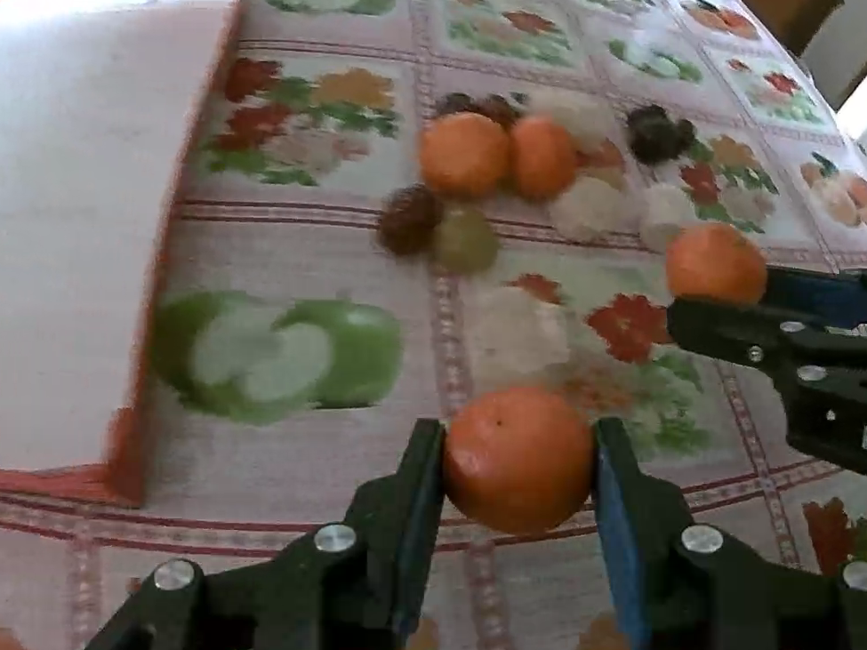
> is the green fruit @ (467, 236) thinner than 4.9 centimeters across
yes
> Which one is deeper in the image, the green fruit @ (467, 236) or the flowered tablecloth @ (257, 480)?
the green fruit
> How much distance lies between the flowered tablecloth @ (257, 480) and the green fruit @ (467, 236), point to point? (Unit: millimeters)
111 millimeters
